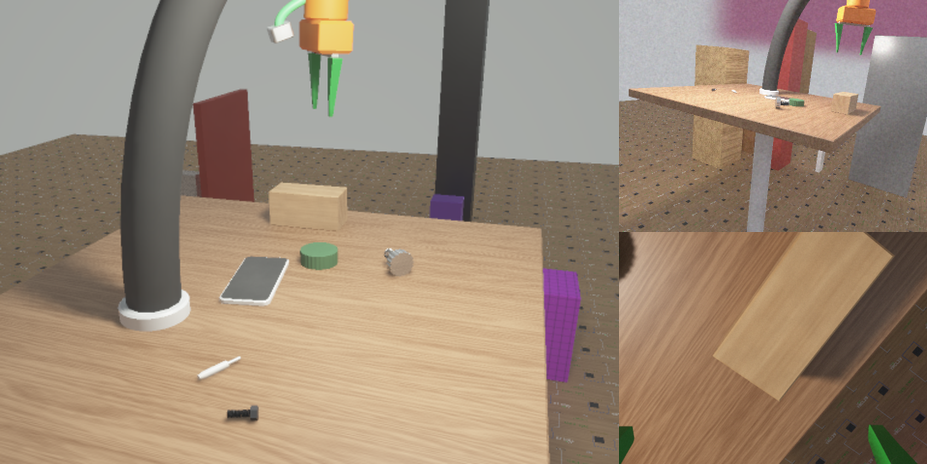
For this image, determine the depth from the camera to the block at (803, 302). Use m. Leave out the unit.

0.26

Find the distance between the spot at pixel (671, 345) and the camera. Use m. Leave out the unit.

0.33

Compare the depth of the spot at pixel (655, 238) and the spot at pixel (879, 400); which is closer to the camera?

spot at pixel (655, 238)

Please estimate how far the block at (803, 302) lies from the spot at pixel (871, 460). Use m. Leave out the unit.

1.27

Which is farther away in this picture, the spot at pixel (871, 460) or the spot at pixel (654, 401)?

spot at pixel (871, 460)

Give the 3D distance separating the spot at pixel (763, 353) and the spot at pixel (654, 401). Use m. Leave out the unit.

0.14

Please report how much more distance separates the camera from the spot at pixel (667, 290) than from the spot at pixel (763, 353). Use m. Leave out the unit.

0.05

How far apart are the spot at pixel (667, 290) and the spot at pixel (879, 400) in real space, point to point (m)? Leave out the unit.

1.14

